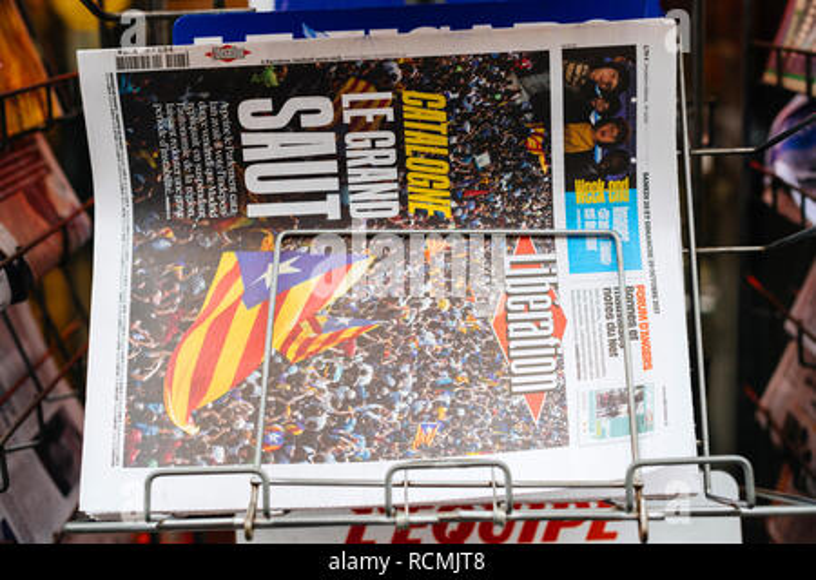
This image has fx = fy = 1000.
How long is the liberation logo @ (530,323) physically, in inches?
4.5 in

How much does the newspaper barcode @ (153,62) measure along its longest side, in inches?
1.7 in

What's the z-distance of the liberation logo @ (530,323) from the camera, in inches?
24.4 in

